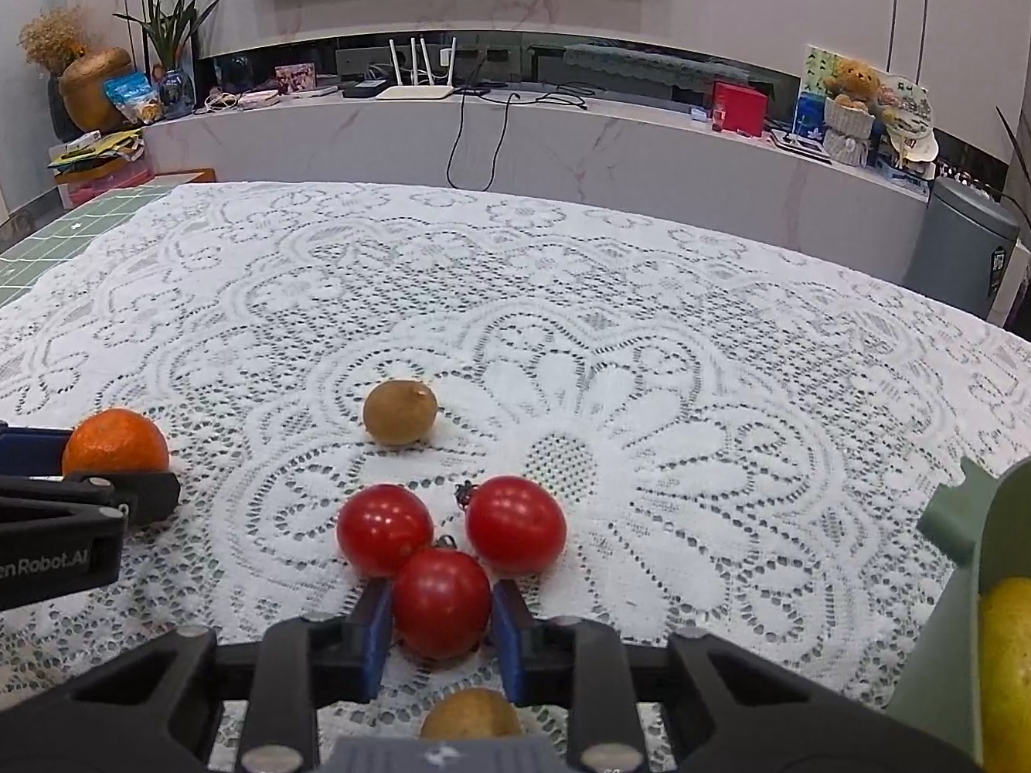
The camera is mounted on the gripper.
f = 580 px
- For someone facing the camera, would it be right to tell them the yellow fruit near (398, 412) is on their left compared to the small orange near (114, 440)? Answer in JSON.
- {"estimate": "yes"}
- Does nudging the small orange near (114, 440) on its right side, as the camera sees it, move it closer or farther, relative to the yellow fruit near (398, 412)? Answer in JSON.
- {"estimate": "farther"}
